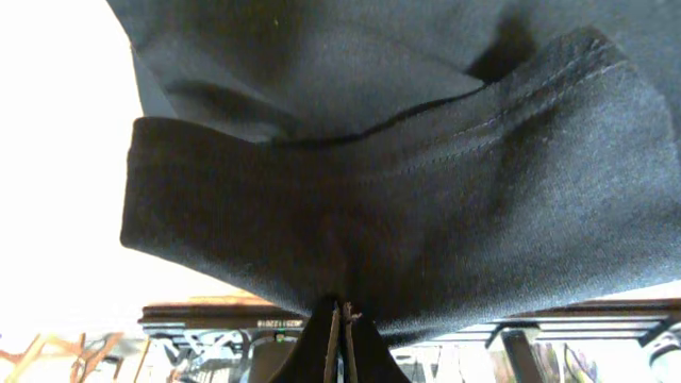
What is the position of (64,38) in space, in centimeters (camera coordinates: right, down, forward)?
(-14.5, -8.0, 17.8)

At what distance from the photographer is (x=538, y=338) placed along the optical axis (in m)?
0.39

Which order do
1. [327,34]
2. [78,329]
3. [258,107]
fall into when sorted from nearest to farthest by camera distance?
[327,34]
[258,107]
[78,329]

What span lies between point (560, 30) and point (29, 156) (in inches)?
12.97

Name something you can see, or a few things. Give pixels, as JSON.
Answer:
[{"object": "hemmed black cloth", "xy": [426, 202]}]

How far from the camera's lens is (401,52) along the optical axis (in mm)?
175

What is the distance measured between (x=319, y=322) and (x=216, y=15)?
6.23 inches

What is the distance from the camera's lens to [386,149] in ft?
0.62

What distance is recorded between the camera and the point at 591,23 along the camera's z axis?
6.63 inches

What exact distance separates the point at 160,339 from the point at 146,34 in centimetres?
32.1

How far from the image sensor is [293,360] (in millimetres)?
61

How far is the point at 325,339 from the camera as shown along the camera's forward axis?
0.226ft

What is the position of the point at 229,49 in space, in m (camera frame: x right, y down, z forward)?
(-0.058, -0.073, 0.176)

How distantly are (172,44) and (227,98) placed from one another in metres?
0.04

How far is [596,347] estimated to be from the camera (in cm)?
41.2

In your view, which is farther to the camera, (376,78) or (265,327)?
(265,327)

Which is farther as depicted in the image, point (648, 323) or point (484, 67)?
point (648, 323)

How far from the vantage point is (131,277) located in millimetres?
328
